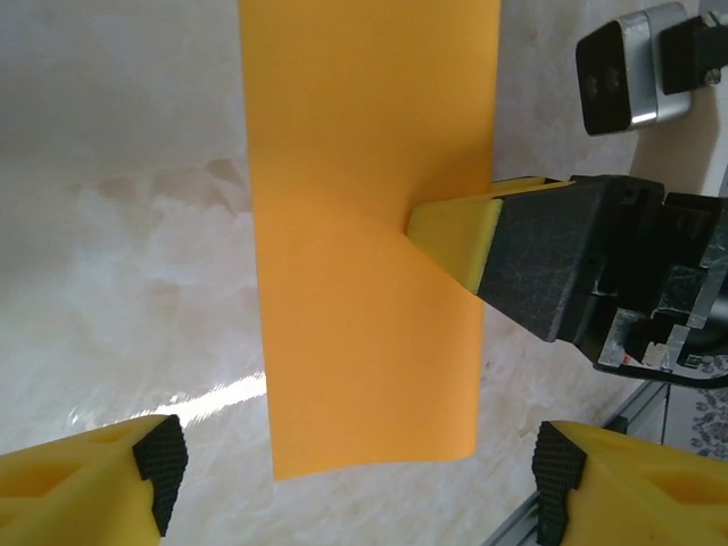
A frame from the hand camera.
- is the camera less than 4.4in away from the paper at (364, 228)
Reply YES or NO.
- NO
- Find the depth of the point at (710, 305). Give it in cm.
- 14.5cm
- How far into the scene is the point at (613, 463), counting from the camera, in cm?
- 7.0cm
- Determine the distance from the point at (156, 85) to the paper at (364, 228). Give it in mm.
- 90mm
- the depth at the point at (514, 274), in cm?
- 15.9cm
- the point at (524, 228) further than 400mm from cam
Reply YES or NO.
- NO
